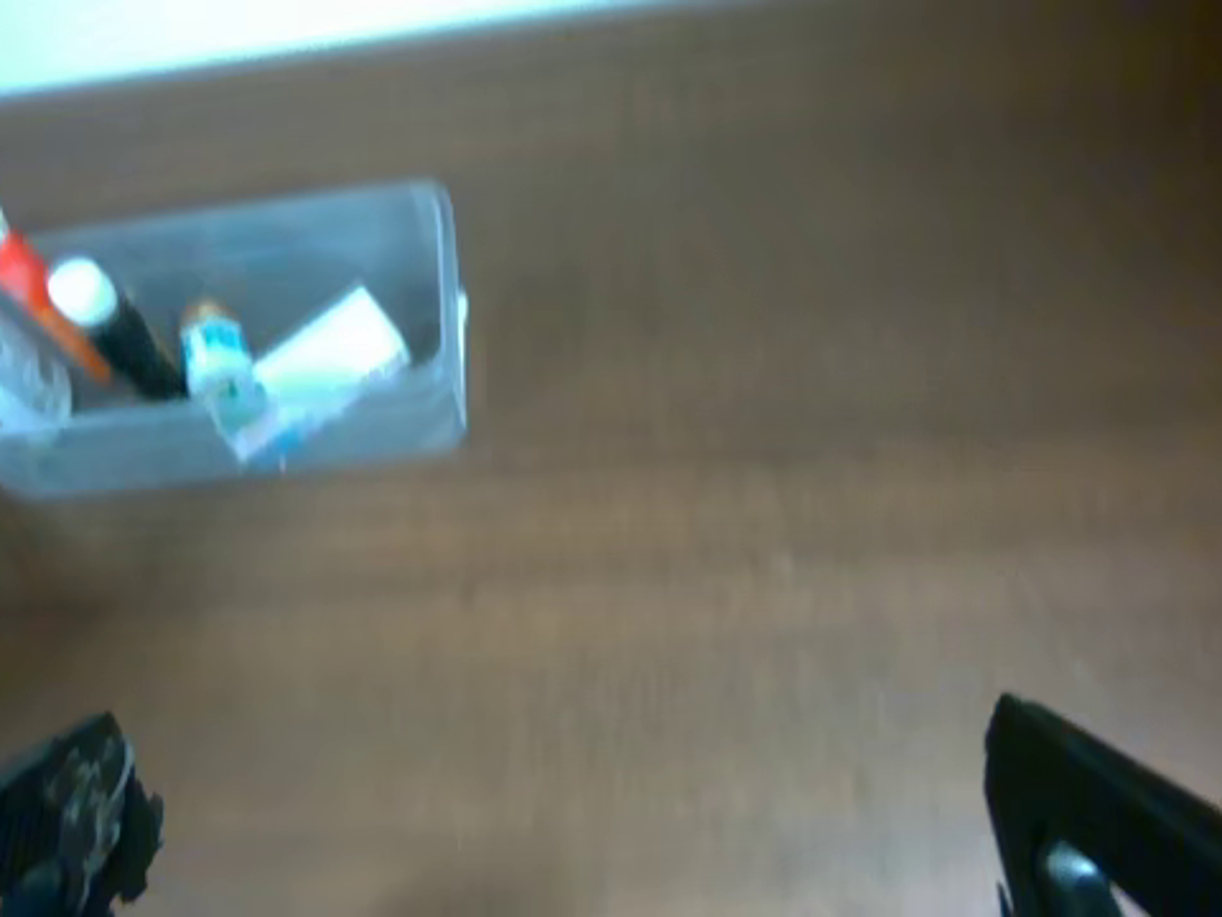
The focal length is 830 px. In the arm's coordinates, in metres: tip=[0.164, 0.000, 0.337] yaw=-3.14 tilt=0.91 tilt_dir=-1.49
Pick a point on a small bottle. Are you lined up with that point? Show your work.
Small bottle: pixel (87, 301)
Going straight down, the gripper lands at: (591, 855)
Gap right in the image ≈ -0.269 m
Gap up in the image ≈ 0.269 m
Image right, in the arm's axes = (cos(yaw), sin(yaw)) = (cos(-3.14), sin(-3.14)) = (-1.000, -0.002)
Image up, in the arm's axes = (-sin(yaw), cos(yaw)) = (0.002, -1.000)
Move = gap right × image right + gap up × image up = -0.269 × (-1.000, -0.002) + 0.269 × (0.002, -1.000) = (0.270, -0.268) m
Target = tip + move = (0.164, 0.000) + (0.270, -0.268) = (0.434, -0.268) m
Distance to move = √(0.270² + (-0.268)²) = 0.380 m
Lined up (within 0.02 m)? 0.380 ≥ 0.02, so no
